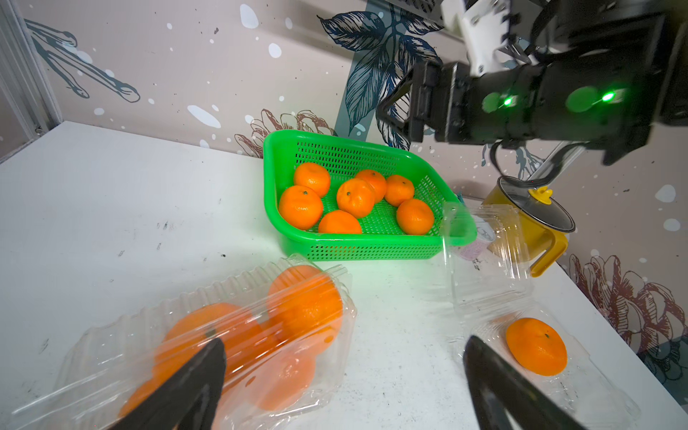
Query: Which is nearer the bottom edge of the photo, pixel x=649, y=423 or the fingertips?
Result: pixel x=649, y=423
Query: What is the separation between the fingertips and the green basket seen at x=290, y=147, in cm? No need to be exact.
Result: 43 centimeters
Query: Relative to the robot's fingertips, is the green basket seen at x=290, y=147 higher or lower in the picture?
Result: higher
